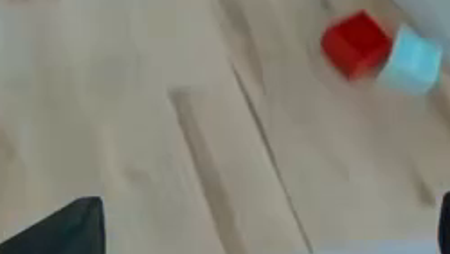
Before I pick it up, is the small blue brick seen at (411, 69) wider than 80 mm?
no
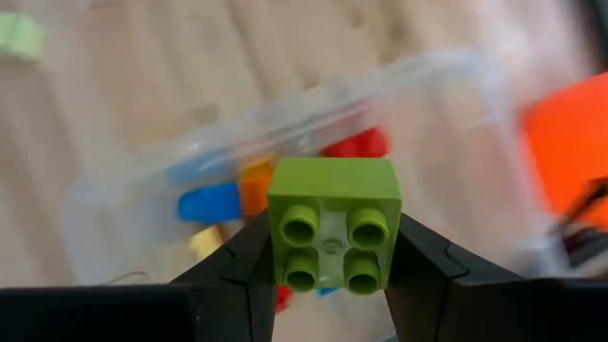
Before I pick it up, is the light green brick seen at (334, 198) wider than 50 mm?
no
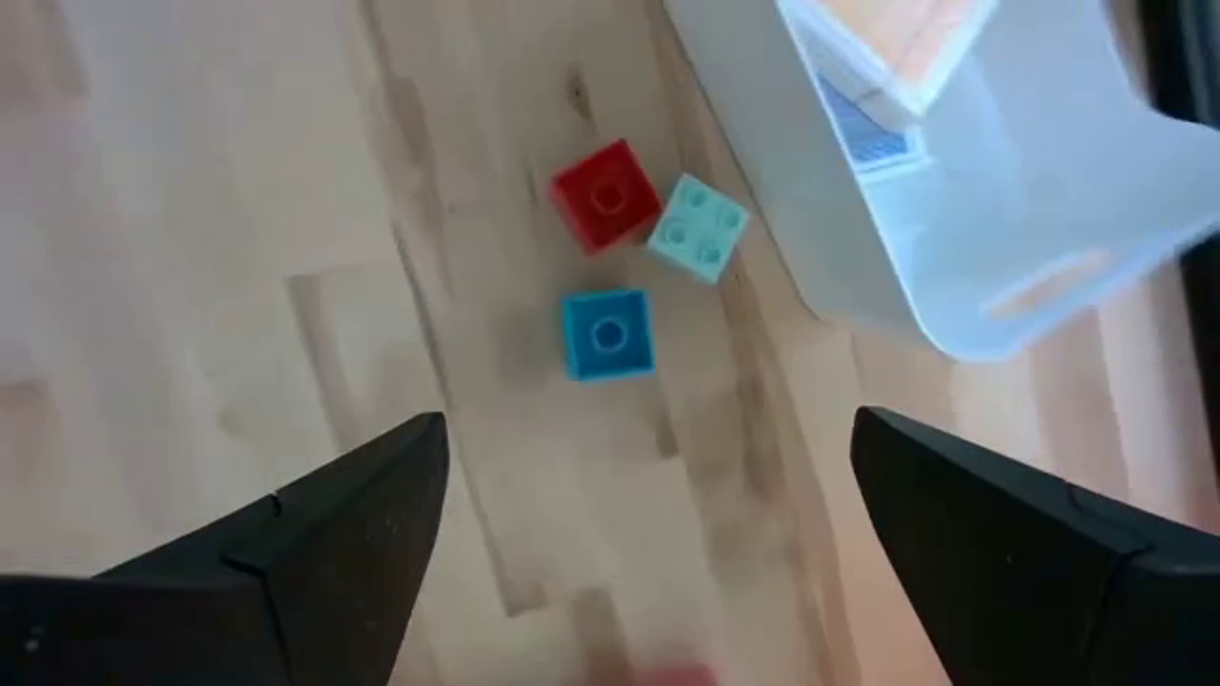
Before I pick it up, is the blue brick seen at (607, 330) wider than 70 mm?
no
